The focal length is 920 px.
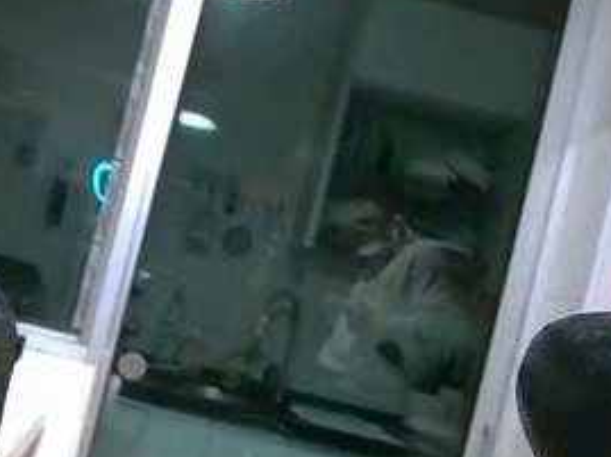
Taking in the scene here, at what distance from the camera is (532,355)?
4.17 inches

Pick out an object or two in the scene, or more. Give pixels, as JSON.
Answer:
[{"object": "glass door", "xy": [341, 292]}]

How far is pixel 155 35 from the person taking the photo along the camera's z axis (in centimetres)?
121.3

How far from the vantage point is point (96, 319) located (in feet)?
3.74

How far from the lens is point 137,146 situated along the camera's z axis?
1.17 metres
